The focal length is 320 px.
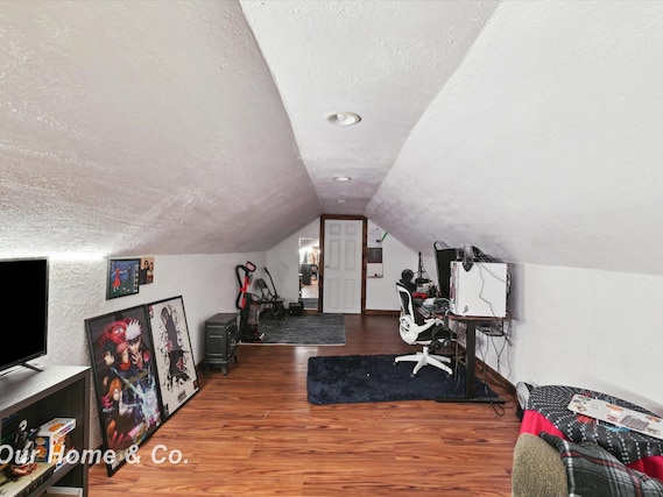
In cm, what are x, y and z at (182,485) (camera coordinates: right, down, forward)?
(-90, 144, 197)

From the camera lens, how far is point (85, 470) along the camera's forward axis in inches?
67.4

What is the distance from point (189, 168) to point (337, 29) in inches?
42.5

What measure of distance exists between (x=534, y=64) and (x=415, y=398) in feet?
9.46

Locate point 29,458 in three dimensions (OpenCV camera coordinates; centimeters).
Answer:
(-136, 94, 147)

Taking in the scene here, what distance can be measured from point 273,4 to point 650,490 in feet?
6.49

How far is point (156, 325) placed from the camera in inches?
113

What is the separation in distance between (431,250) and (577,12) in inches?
188

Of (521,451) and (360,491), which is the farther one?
(360,491)

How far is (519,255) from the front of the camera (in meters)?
2.88

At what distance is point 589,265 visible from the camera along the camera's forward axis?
2.22 metres

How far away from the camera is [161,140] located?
1.40 meters

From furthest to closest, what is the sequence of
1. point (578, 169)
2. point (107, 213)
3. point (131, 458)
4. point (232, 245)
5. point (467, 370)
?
point (232, 245)
point (467, 370)
point (131, 458)
point (107, 213)
point (578, 169)

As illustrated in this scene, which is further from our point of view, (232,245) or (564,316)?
(232,245)

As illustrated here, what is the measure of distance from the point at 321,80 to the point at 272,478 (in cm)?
228

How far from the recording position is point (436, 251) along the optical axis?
3814 millimetres

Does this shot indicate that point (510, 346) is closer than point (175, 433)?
No

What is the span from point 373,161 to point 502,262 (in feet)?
5.73

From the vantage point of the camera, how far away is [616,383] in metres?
2.04

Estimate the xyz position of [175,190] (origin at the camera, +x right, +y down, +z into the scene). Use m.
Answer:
(-0.91, -0.34, 1.90)

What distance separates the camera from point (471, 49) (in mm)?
1117

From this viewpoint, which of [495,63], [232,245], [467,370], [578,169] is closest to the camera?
[495,63]

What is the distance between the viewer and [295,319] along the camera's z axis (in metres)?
6.36
